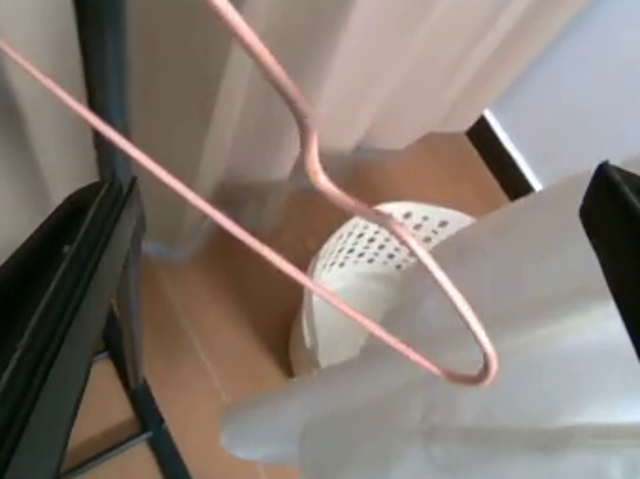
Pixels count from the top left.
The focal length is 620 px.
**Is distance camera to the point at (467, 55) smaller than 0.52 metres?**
no

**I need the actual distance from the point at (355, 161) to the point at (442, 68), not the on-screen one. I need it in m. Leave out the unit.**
0.35

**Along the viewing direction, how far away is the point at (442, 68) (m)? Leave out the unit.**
1.18

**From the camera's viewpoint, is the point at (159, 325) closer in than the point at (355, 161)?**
yes

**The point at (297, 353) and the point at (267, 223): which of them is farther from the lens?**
point at (267, 223)

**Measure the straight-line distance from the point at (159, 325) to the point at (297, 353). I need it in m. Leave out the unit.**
0.30

